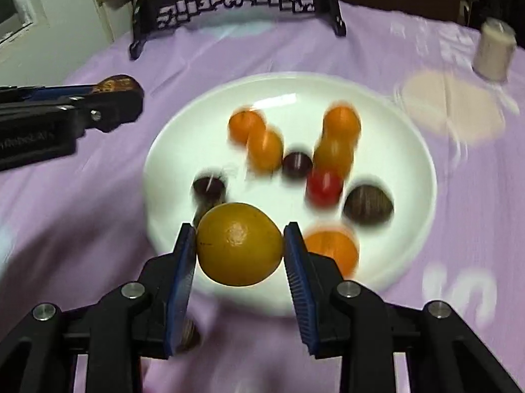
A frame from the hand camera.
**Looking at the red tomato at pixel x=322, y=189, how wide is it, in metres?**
I'd estimate 0.029 metres.

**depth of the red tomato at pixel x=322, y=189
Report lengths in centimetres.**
Approximately 23.5 centimetres.

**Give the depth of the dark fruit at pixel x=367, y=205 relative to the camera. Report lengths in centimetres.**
That's 22.0 centimetres.

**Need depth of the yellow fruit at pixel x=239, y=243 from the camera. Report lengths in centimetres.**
About 11.4 centimetres from the camera.

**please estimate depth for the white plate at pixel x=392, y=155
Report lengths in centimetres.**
Roughly 26.8 centimetres from the viewpoint.

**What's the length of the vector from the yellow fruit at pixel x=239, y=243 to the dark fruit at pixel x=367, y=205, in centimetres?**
My estimate is 14.3 centimetres.

